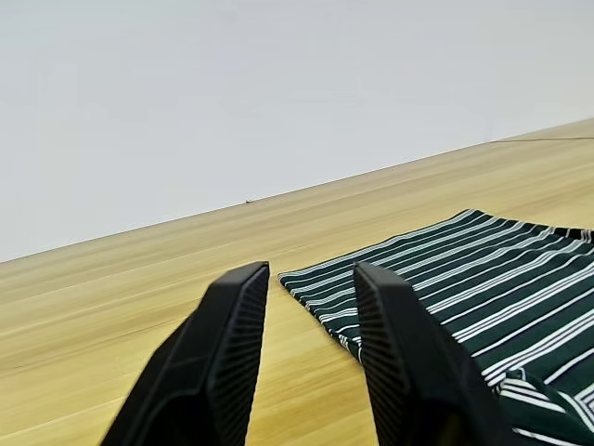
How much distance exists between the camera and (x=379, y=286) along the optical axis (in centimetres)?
7.3

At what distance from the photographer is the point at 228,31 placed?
61.3cm

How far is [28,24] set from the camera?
523 mm

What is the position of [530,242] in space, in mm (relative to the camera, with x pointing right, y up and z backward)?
(257, -1, -316)

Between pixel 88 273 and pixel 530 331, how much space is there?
60.6 cm

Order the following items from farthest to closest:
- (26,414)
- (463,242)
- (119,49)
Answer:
(119,49), (463,242), (26,414)

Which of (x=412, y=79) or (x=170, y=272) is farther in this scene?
(x=412, y=79)

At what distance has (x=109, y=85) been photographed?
0.598 m

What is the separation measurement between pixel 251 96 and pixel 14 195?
57.8 cm

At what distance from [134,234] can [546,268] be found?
2.405ft

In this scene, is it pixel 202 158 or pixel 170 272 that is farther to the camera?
pixel 202 158

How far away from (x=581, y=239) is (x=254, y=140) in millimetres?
646

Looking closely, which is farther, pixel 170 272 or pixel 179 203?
pixel 179 203

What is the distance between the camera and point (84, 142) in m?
0.624

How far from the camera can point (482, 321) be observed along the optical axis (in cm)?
21.9

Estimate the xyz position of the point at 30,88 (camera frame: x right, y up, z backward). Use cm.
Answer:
(-55.5, 31.1, -56.4)

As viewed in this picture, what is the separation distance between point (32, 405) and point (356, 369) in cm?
26.6

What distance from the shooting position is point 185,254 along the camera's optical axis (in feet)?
1.612

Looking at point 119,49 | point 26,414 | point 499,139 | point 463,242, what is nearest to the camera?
point 26,414

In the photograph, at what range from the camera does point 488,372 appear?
0.180 metres

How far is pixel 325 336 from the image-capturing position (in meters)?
0.244

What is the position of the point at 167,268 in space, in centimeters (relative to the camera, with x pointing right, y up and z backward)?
(-21.2, -4.5, -44.5)

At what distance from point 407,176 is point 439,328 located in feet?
2.307
